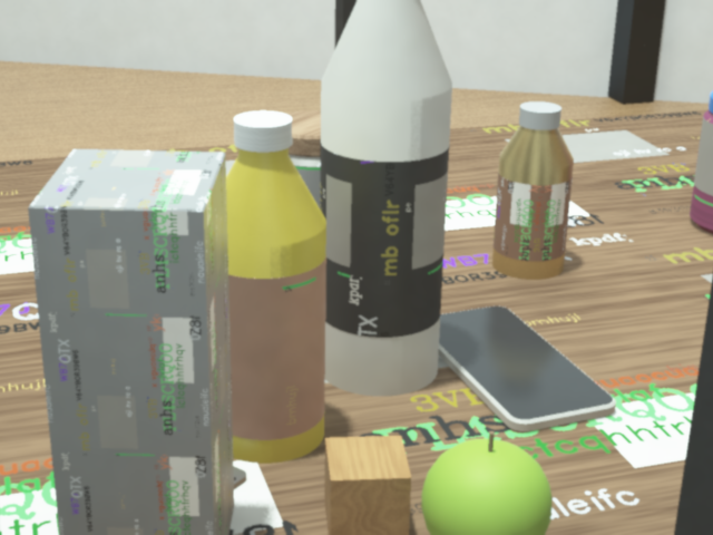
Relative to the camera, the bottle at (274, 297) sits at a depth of 610 millimetres.
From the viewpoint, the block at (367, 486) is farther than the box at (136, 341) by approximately 79 millimetres.
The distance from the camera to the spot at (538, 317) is 829 millimetres.
